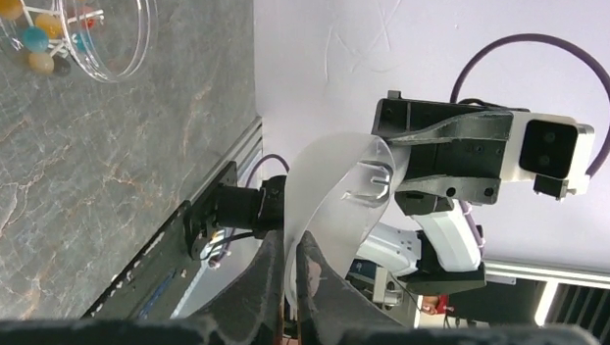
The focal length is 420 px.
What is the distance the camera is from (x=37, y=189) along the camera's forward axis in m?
0.29

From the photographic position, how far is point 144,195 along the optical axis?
0.43 meters

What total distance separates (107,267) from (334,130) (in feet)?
1.92

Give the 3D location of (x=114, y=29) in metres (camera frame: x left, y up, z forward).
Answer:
(0.163, 0.121, 0.358)

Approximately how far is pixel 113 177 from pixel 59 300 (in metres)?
0.11

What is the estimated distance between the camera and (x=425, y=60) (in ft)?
2.62

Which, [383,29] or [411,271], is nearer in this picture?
[411,271]

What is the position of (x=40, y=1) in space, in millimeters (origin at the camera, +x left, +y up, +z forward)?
(166, 108, 263)

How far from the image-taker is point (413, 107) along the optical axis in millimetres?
328

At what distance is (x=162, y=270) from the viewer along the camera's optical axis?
0.49 m

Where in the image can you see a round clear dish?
[128, 14]

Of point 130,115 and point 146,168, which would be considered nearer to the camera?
point 130,115

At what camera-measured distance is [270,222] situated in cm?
59.0

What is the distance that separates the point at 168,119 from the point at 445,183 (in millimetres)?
310

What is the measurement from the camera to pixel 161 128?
0.46m

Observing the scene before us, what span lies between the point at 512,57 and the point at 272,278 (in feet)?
2.67

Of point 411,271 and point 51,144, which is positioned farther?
point 411,271

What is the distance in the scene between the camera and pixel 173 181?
1.634ft
